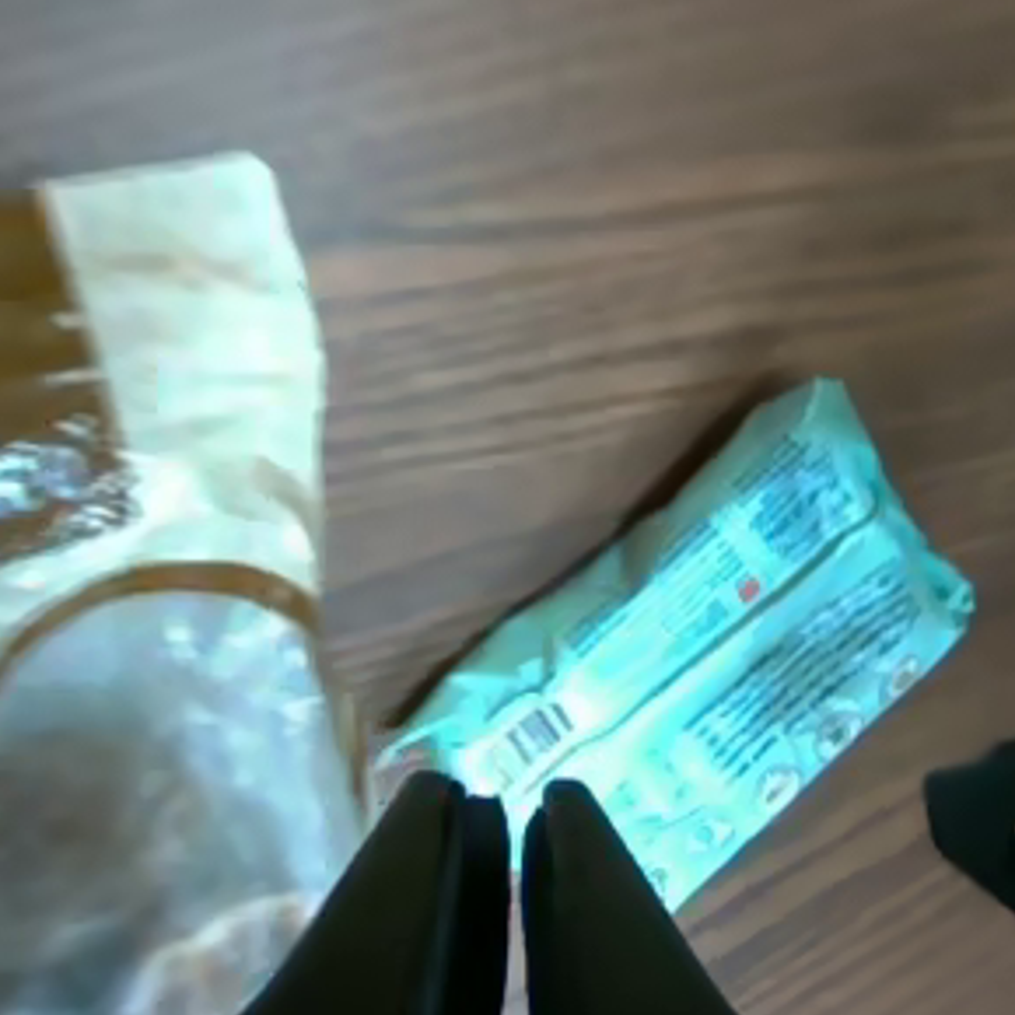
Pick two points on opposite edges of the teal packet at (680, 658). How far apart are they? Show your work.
True size: about 6.8 cm
Endpoints: (592, 565), (801, 786)
Size in the image = sqrt((801 - 592)^2 + (786 - 565)^2) = 304 px
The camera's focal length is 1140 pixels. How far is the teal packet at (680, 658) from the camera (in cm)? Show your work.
Depth = focal length * true size / size in the image = 1140 * 6.8 / 304 = 25.5 cm
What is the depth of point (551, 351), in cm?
24.8
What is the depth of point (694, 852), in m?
0.249
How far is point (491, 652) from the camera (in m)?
0.239
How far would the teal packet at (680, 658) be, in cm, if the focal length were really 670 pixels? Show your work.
Depth = focal length * true size / size in the image = 670 * 6.8 / 304 = 15.0 cm
